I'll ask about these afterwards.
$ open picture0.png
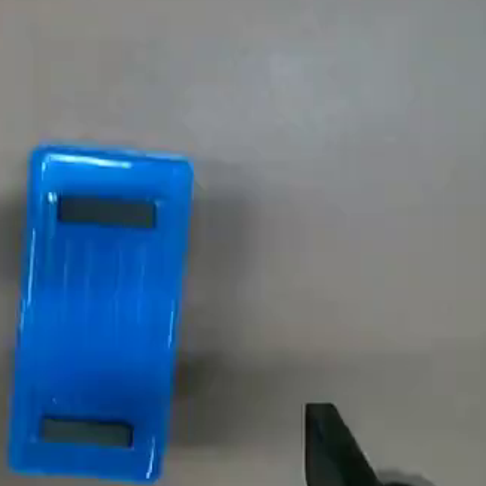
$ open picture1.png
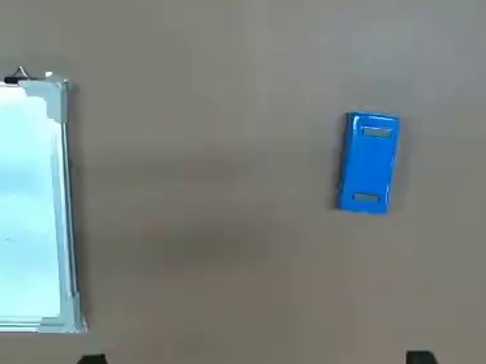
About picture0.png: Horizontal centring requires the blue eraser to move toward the right.
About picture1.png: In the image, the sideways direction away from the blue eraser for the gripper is left.
